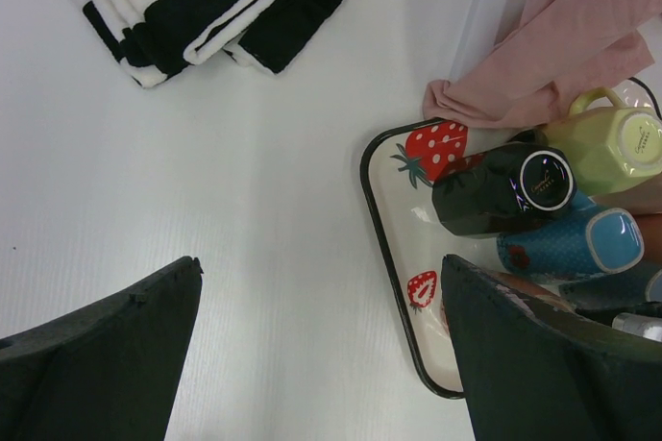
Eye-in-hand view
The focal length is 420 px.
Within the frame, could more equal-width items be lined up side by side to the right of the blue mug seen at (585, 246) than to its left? no
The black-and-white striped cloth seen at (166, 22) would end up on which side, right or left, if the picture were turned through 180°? right
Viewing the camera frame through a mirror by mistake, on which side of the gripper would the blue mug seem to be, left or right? left
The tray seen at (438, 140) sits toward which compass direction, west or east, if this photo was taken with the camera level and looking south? west
